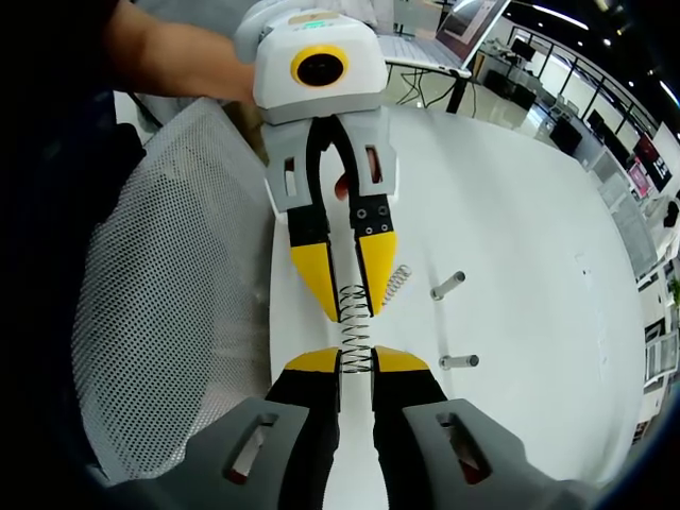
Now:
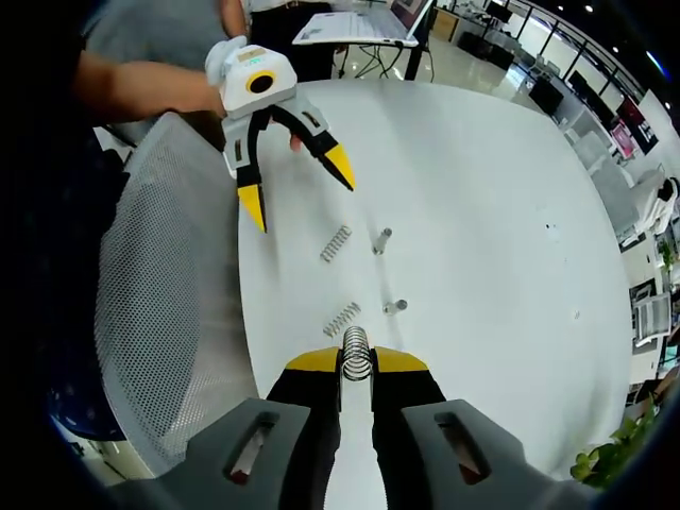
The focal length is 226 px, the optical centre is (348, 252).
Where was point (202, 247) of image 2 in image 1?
[227, 268]
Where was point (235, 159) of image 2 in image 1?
moved
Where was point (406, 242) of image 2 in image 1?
[467, 289]
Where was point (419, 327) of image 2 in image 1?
[473, 381]
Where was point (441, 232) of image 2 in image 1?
[497, 278]
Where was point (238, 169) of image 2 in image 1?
moved
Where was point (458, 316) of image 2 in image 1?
[510, 367]
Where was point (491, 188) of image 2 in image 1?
[538, 233]
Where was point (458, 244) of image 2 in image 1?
[512, 292]
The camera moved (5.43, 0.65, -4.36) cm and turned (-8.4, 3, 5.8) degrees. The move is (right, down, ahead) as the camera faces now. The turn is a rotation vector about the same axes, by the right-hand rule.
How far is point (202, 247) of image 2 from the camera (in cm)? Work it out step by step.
Same point in image 1: (227, 268)
Lens distortion: too large to triangulate
Estimated depth ≈ 25.6 cm
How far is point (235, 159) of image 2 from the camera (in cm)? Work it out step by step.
Same point in image 1: it moved, so can't triangulate
Estimated depth ≈ 18.4 cm
